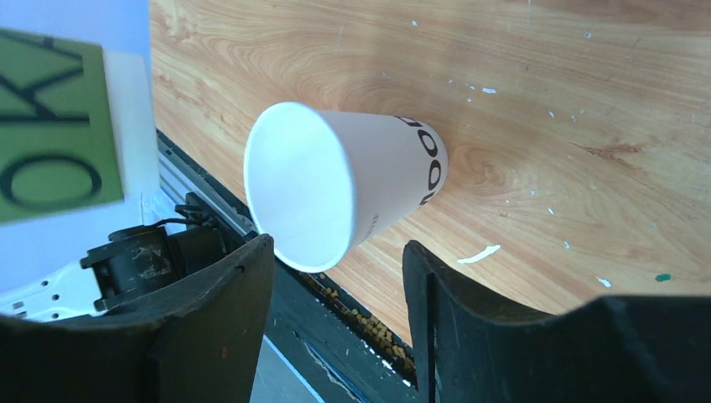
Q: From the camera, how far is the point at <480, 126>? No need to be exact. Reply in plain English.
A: Roughly 22 cm.
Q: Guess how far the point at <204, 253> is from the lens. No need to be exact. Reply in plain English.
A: About 45 cm from the camera.
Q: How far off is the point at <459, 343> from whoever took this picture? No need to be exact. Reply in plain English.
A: 7 cm.
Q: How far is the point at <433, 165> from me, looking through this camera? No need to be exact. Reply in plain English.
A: Roughly 22 cm.
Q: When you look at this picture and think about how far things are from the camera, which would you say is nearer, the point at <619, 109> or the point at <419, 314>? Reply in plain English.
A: Pretty sure it's the point at <419, 314>.
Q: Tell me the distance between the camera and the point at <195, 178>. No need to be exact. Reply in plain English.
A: Approximately 52 cm.
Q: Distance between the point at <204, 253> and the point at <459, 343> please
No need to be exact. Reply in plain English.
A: Somewhere around 44 cm.
